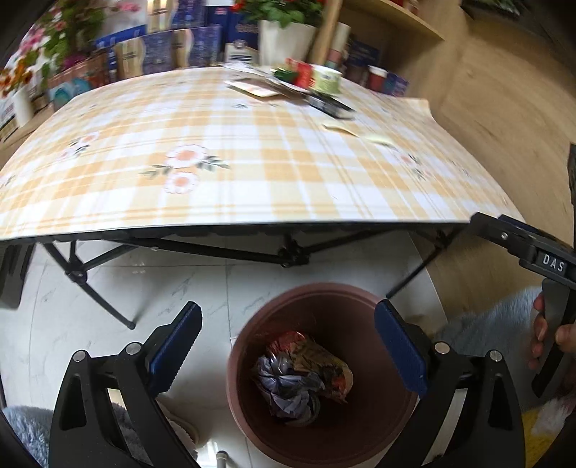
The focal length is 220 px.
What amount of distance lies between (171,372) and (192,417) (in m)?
0.541

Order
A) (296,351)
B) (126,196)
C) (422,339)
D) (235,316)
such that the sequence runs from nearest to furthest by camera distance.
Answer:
(422,339) → (126,196) → (296,351) → (235,316)

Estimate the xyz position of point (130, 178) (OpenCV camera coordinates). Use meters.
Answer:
(-0.130, -0.050, 0.146)

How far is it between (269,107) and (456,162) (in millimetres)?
393

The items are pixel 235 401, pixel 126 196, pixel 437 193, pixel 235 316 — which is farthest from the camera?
pixel 235 316

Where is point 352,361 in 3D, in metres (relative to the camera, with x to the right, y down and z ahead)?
(0.126, 0.231, 0.362)

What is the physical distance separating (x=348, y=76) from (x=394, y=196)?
679mm

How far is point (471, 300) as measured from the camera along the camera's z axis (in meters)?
0.571

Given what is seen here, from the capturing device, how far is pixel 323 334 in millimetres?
405

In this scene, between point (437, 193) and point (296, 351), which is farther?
point (296, 351)

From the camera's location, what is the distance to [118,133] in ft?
0.615

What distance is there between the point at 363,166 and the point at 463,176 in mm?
270

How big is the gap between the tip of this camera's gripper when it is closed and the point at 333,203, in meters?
0.081

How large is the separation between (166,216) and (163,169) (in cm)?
5.7

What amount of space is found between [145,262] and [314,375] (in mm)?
601

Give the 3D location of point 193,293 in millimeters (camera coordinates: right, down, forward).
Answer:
(-269, 157, 593)

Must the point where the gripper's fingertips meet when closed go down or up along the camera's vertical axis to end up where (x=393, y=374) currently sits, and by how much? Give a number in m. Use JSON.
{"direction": "down", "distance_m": 0.174}

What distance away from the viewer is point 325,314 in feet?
1.173

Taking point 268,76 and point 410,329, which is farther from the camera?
point 268,76

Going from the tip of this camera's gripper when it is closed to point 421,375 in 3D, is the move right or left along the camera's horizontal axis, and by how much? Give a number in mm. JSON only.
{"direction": "right", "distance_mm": 47}

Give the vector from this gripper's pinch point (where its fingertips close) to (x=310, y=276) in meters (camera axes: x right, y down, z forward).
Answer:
(0.079, 0.083, 0.571)

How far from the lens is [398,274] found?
2.525 feet

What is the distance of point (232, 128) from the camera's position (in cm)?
21.5

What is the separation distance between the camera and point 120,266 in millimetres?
580

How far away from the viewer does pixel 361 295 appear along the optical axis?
0.980 ft

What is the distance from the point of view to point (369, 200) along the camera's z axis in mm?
180
